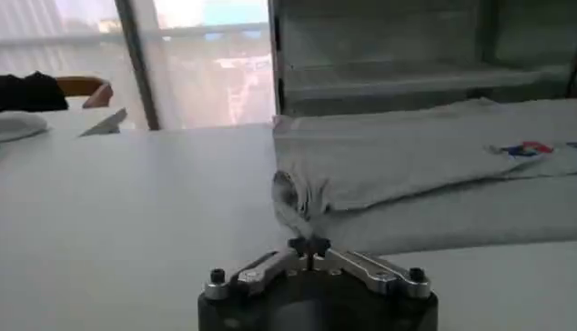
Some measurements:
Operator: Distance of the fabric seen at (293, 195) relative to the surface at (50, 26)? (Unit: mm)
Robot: 1781 millimetres
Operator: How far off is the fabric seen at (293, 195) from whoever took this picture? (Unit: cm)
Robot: 28.7 centimetres
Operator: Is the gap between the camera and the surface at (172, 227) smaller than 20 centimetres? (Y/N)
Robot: N
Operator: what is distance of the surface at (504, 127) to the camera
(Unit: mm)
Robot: 419 millimetres
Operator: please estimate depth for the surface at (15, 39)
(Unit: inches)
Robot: 57.7 inches
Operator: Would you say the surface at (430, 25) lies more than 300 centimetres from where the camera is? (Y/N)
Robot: N
